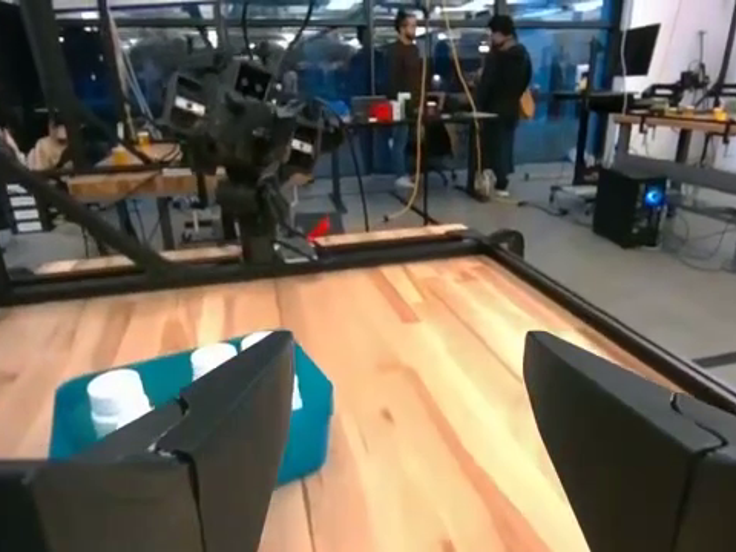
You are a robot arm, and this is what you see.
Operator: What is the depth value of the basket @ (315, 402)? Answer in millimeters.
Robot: 363 millimeters from the camera.
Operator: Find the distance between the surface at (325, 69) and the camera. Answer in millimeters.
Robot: It's about 4628 millimeters away.
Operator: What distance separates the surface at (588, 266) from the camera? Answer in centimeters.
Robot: It's 317.3 centimeters away.
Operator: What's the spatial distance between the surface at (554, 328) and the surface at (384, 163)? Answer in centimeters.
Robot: Approximately 457.9 centimeters.
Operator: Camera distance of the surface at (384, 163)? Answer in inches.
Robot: 197.0 inches.
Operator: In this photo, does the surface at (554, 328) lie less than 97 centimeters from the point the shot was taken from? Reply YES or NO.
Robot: YES.
